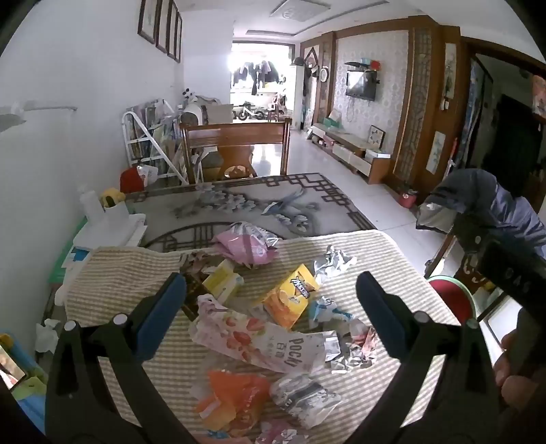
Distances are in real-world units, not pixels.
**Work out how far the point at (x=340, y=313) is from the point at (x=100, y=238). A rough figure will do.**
551 mm

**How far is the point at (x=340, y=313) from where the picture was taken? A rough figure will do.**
308 mm

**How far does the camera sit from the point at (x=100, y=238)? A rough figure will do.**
386 mm

